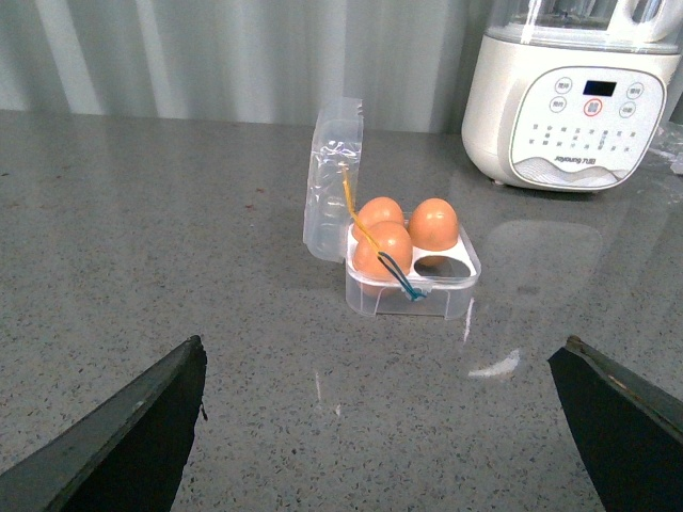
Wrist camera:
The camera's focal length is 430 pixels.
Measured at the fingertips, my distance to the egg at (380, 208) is 248 millimetres.
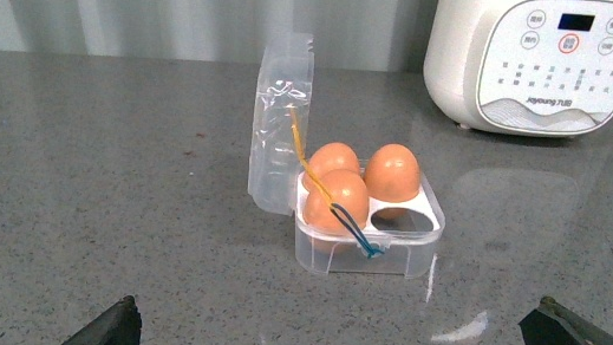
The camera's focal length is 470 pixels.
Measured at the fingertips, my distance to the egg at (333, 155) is 249 millimetres.
